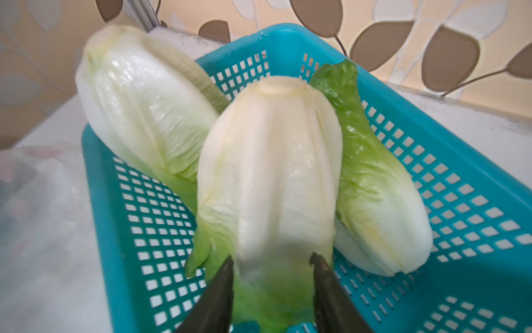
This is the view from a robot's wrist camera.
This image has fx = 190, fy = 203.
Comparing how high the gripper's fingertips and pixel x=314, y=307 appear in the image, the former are higher.
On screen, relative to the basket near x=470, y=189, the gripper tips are lower.
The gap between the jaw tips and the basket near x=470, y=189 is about 6.9 inches.
